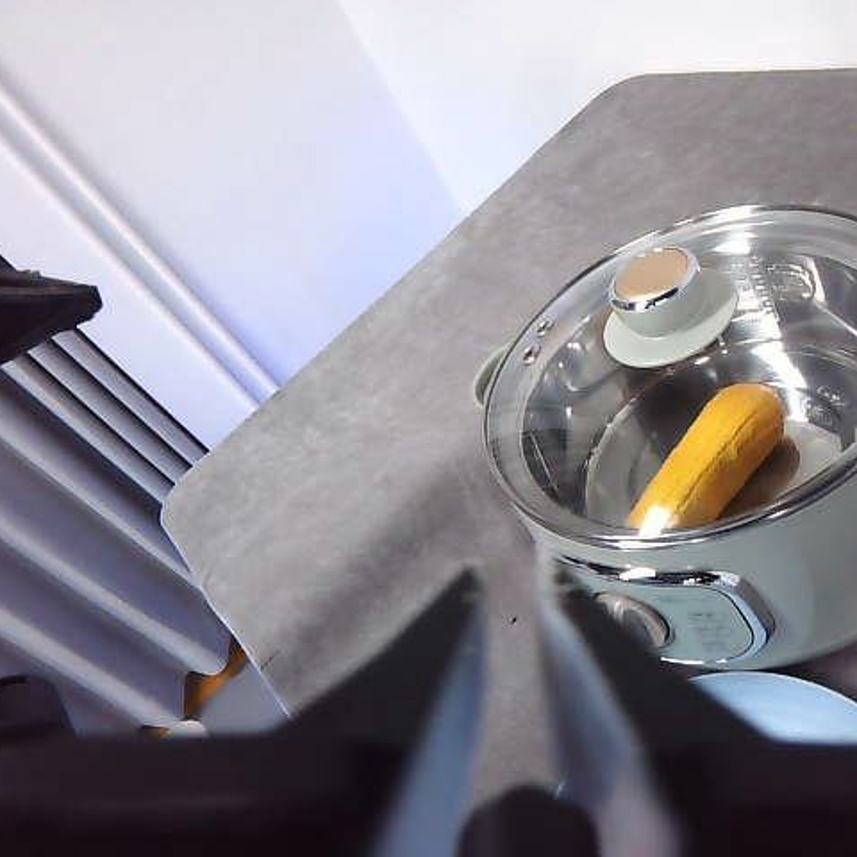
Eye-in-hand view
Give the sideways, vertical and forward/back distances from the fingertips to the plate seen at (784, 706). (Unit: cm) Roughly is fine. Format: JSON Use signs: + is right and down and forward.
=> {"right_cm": 14, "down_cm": 21, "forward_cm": 21}
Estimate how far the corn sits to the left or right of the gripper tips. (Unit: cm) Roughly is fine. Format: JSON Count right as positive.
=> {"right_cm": 12}
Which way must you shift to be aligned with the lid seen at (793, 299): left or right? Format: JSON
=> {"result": "right"}
